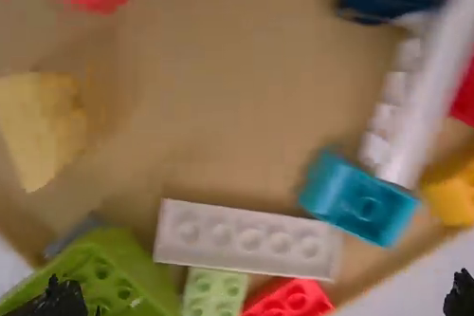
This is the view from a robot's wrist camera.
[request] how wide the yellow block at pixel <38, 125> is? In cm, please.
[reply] 3.8 cm wide.
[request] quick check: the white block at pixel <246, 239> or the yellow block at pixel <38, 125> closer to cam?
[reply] That's the yellow block.
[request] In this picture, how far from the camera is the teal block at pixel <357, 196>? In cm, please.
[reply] The camera is 19.3 cm from the teal block at pixel <357, 196>.
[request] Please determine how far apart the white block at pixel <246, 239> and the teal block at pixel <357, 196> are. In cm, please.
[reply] Roughly 6.3 cm.
